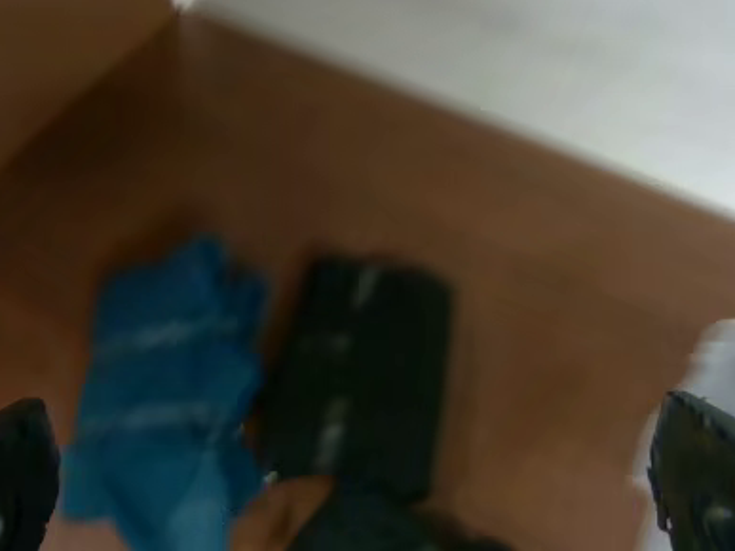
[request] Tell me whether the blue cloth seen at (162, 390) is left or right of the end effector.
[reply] Left
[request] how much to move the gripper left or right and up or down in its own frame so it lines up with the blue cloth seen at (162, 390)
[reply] 14 centimetres to the left, 24 centimetres down
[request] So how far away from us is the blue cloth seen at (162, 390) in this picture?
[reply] 44 centimetres
